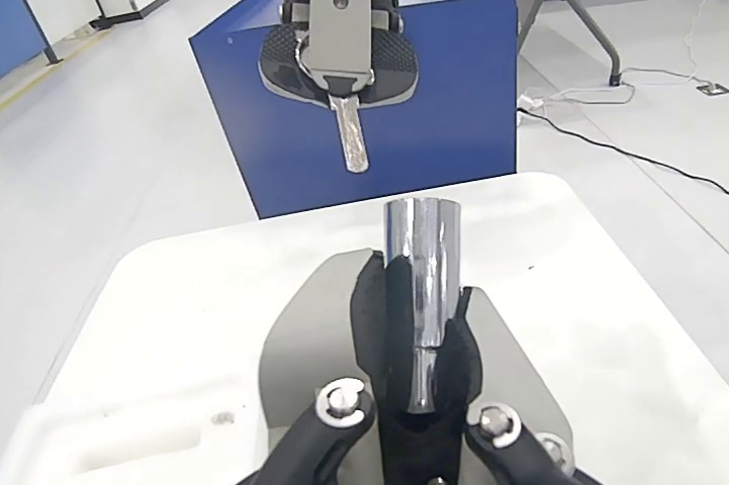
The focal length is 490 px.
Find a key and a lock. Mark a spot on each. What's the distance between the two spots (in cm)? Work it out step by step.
Key: pixel (354, 137), depth ≈ 17.4 cm
Lock: pixel (423, 245), depth ≈ 12.1 cm
Gap in the image plane ≈ 5.2 cm
Depth gap = 17.4 - 12.1 = 5.3 cm
Total distance = sqrt(gap in the image plane^2 + depth gap^2) = sqrt(5.2^2 + 5.3^2) = 7.4 cm
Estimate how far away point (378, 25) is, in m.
0.179
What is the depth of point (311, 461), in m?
0.079
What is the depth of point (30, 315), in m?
1.551
